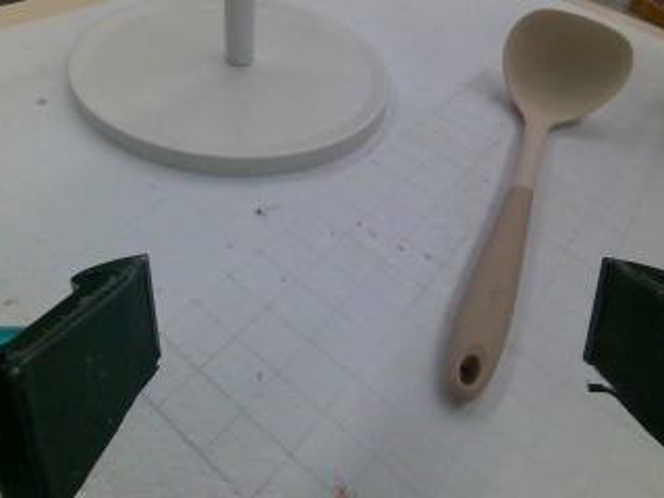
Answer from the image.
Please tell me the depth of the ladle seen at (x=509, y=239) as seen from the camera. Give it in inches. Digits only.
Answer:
9.0
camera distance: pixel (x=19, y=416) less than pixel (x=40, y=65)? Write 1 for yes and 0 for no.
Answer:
1
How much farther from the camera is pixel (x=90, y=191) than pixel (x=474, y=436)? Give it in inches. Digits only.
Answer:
2.1
